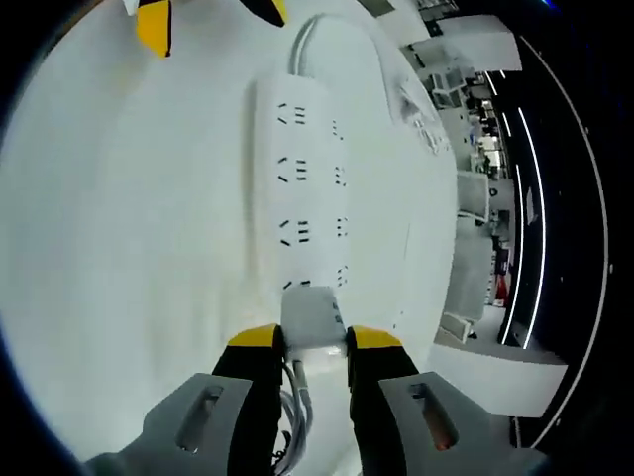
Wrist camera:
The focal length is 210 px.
The spot at pixel <278, 306> is at a depth of 181 millimeters.
Seen from the camera, the spot at pixel <463, 348> lies at a depth of 1560 millimeters.
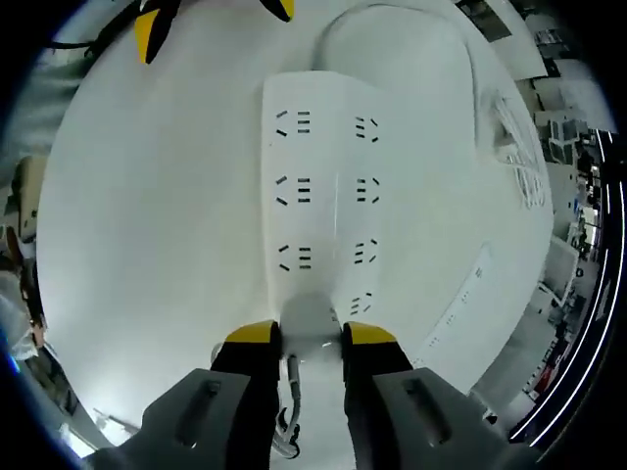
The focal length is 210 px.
The spot at pixel <414, 124> is at a depth of 168 millimeters.
Seen from the camera, the spot at pixel <473, 211> lies at a depth of 211 millimeters.
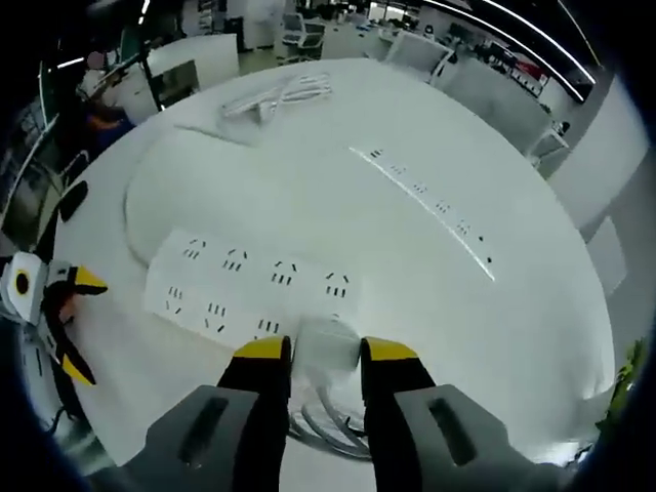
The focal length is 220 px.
The spot at pixel <291, 283> is at a depth of 179 millimeters.
Seen from the camera, the spot at pixel <338, 261> lies at a depth of 223 millimeters.
